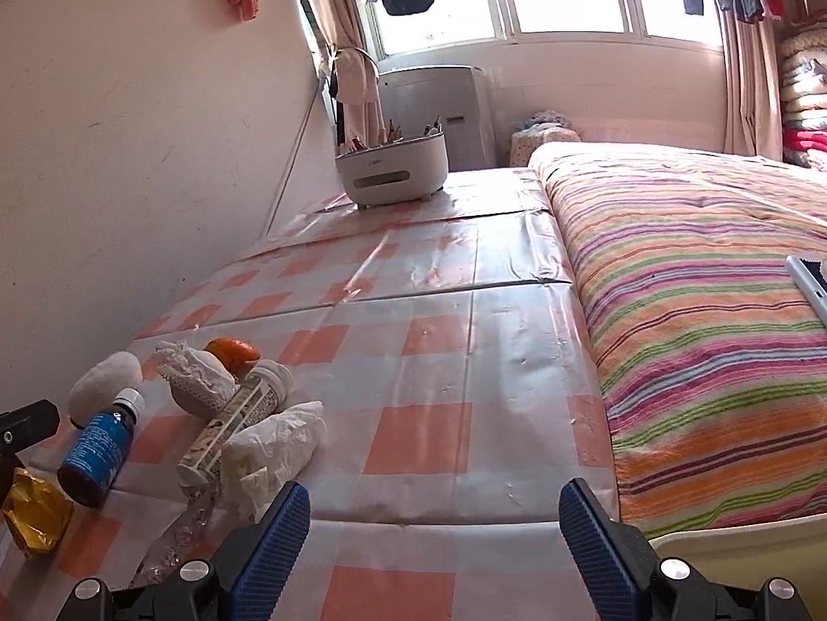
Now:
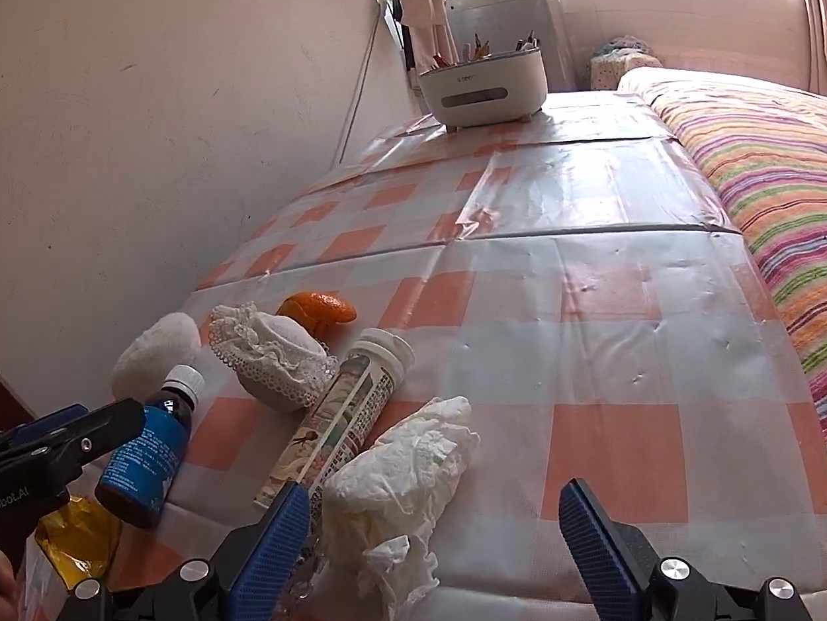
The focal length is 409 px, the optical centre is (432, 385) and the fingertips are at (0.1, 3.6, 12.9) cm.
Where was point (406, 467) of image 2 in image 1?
[270, 430]
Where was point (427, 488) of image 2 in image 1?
[281, 442]
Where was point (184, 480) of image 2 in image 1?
[126, 472]
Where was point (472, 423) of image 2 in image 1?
[322, 416]
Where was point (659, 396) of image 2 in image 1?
[459, 398]
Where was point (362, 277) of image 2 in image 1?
[267, 330]
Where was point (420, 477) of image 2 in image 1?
[278, 436]
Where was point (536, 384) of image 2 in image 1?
[374, 396]
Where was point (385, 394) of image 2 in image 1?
[271, 403]
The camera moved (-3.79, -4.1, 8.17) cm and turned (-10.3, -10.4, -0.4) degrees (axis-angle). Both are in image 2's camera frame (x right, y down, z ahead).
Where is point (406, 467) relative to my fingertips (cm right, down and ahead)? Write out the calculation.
Match in image 1: (270, 430)
Lens distortion: small
Without the rotation = (270, 430) rotated by (10.3, 10.4, 0.4) degrees = (351, 355)
Parallax in y = 355 - 467 = -112 px
Pixels from centre = 355 - 385 = -30 px
Depth = (focal length * move down - pixels from centre * move ahead) / parallax = (409 * (-4.1) - (-30) * 8.17) / (-112) = (-1676.9 - (-245.1)) / (-112) = -1431.8 / (-112) = 12.8 cm
Right of the camera = (x - centre x) * depth / focal length = (406 - 432) * 12.8 / 409 = -0.8 cm
Down from the camera = (y - centre y) * depth / focal length = (467 - 385) * 12.8 / 409 = 2.6 cm
Offset = (right, down, depth) - fingertips = (-0.8, 2.6, 12.8) - (0.1, 3.6, 12.9) = (-0.9, -1.0, -0.1) cm
Would the fingertips close on that exact spot? yes
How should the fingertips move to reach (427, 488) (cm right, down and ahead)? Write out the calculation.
Match in image 1: (281, 442)
Lens distortion: small
Without the rotation = (281, 442) rotated by (10.3, 10.4, 0.4) degrees = (362, 366)
Parallax in y = 366 - 488 = -122 px
Pixels from centre = 366 - 385 = -19 px
Depth = (focal length * move down - pixels from centre * move ahead) / parallax = (409 * (-4.1) - (-19) * 8.17) / (-122) = (-1676.9 - (-155.23)) / (-122) = -1521.67 / (-122) = 12.5 cm
Right of the camera = (x - centre x) * depth / focal length = (427 - 432) * 12.5 / 409 = -0.2 cm
Down from the camera = (y - centre y) * depth / focal length = (488 - 385) * 12.5 / 409 = 3.1 cm
Offset = (right, down, depth) - fingertips = (-0.2, 3.1, 12.5) - (0.1, 3.6, 12.9) = (-0.3, -0.5, -0.4) cm
Would the fingertips close on that exact spot? yes
